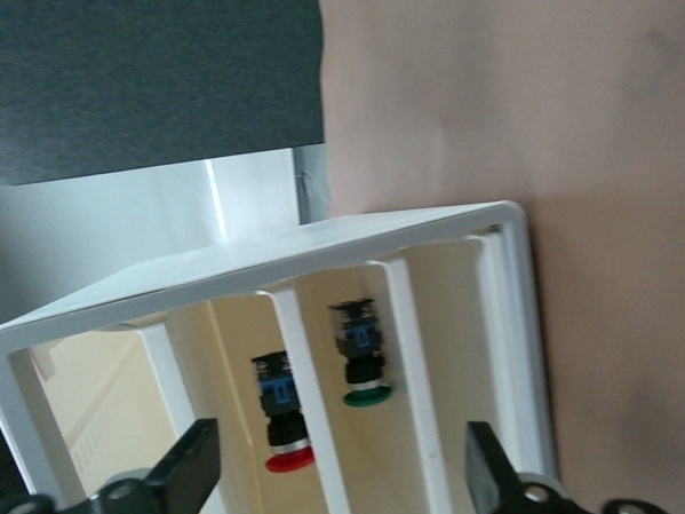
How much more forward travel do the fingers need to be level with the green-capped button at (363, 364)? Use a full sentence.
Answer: To be level with the green-capped button at (363, 364), the gripper must still advance 0.170 metres.
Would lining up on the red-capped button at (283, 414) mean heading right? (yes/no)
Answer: no
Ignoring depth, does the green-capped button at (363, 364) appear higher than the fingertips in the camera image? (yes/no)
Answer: Yes.
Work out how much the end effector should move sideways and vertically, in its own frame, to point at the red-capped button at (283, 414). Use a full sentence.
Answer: Aligning the claw with the red-capped button at (283, 414) in gripper coordinates takes 0.047 metres to the left and 0.039 metres down.
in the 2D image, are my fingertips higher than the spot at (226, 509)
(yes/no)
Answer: Yes.
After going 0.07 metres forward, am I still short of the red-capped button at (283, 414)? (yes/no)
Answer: yes
